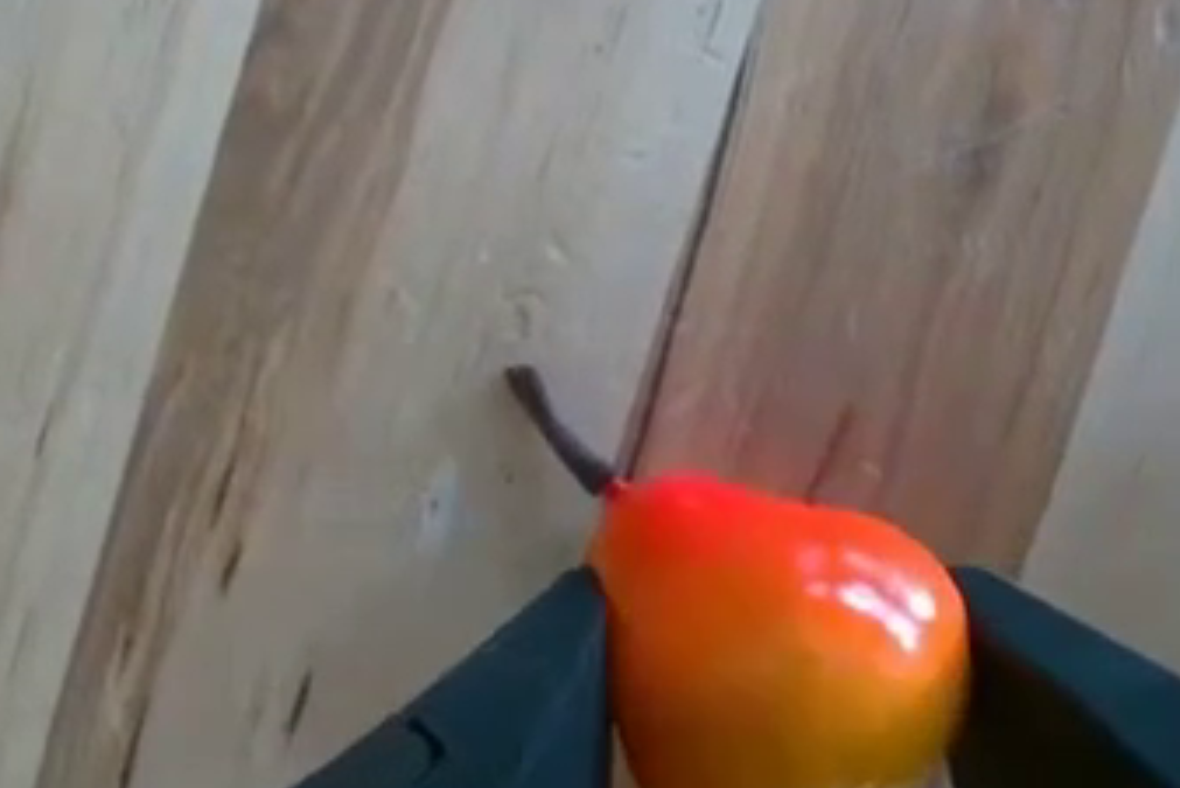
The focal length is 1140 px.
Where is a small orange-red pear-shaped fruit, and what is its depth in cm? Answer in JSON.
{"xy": [775, 663], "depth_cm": 8.8}
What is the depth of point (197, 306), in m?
0.10
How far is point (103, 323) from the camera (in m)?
0.10
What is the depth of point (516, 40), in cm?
10.7
